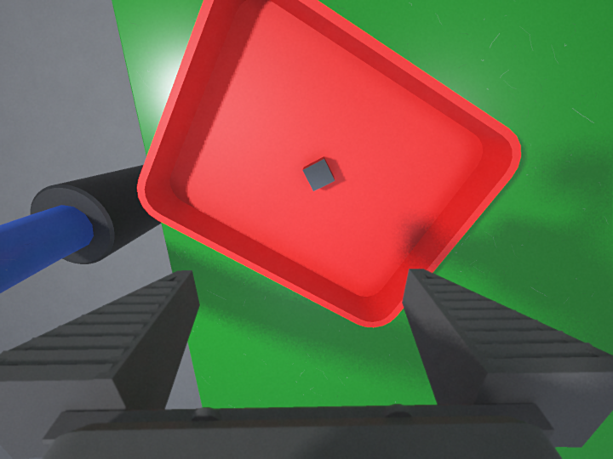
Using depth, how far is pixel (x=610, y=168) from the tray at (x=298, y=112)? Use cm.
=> 30.2
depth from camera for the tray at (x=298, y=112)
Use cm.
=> 27.6
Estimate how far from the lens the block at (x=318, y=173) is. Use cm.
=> 27.2
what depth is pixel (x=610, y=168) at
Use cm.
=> 28.1
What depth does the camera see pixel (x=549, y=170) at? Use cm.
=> 28.4
